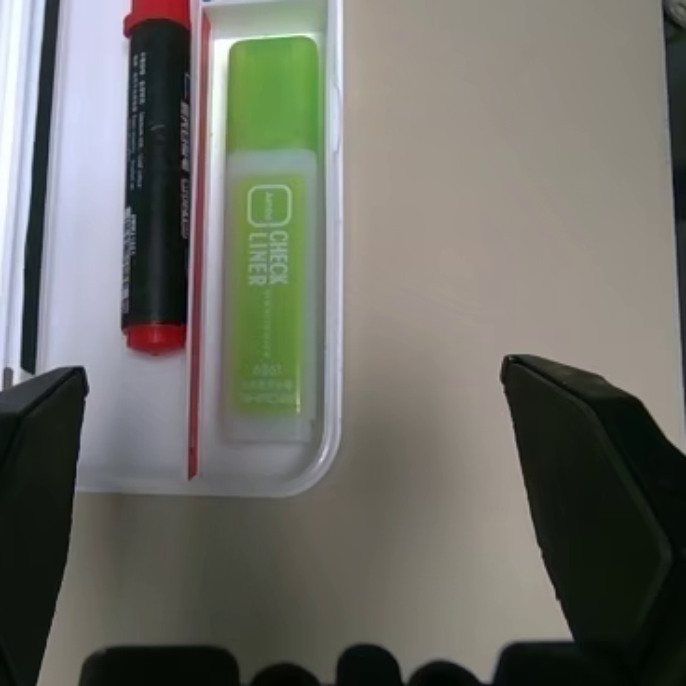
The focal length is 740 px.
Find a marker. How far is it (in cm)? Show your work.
Position in the image: (159, 21)
Edge pixels: (127, 141), (189, 142)
Span in pixels = √((189 − 127)² + (142 − 141)²) = 62 px
True span ≈ 1.7 cm
Distance = focal length × true span ÷ span in pixels = 740 × 1.7 ÷ 62 = 20.3 cm
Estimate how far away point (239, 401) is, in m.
0.191
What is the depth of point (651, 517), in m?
0.077
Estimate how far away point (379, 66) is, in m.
0.211
